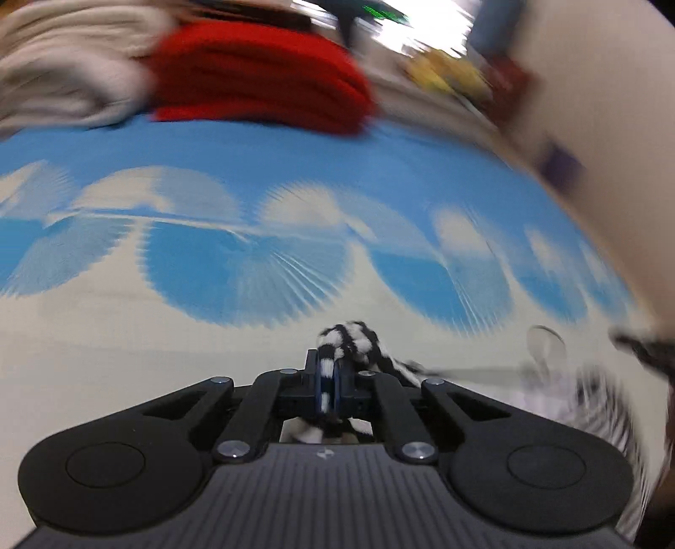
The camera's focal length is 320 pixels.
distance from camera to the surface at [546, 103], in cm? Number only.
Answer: 114.3
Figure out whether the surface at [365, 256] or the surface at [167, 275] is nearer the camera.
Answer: surface at [167, 275]
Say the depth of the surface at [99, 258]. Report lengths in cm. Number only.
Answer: 30.0
